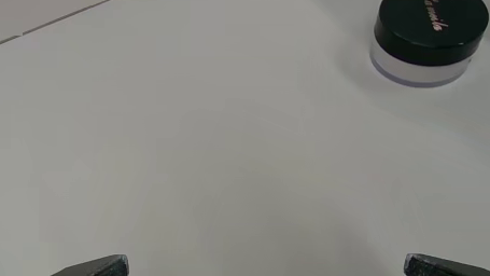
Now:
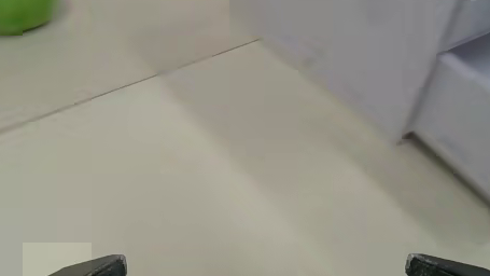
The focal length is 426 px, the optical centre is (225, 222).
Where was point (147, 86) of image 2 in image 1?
out of view
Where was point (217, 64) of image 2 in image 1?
out of view
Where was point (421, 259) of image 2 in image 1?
on the gripper
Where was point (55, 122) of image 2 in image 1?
out of view
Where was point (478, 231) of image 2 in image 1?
out of view
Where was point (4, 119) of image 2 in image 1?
out of view
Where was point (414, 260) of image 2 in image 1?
on the gripper
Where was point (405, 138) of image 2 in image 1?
out of view
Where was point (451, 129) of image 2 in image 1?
out of view
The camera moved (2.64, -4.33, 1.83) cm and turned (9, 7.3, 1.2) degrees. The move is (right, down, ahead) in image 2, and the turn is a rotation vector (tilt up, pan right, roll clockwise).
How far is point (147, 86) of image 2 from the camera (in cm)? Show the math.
In image 1: out of view, so can't triangulate
Depth ≈ 31.0 cm
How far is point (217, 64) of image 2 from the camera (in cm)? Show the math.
In image 1: out of view, so can't triangulate
Depth ≈ 32.4 cm
